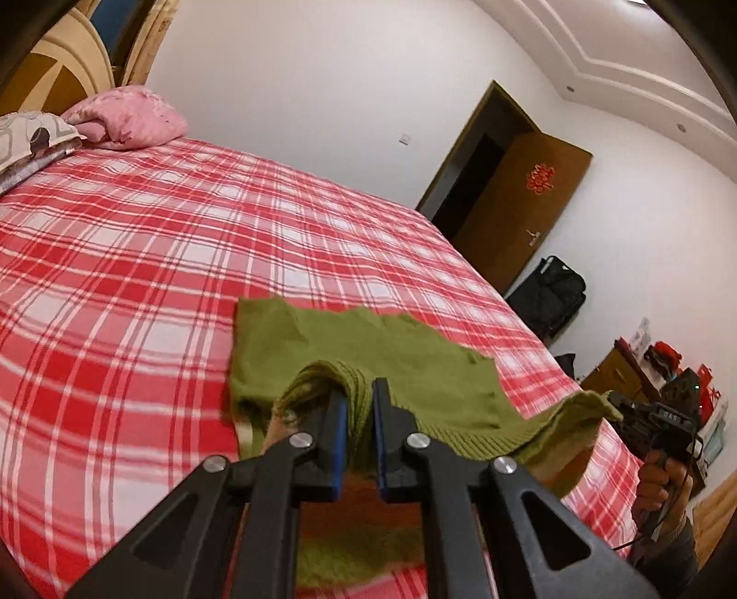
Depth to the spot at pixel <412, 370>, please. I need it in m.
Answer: 0.366
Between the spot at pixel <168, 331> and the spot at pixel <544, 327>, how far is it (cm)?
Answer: 236.5
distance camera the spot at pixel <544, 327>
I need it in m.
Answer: 1.905
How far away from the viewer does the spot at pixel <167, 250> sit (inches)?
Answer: 12.8
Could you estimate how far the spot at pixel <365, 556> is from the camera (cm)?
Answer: 11.6
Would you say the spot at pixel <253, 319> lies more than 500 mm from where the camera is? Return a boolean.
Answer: False
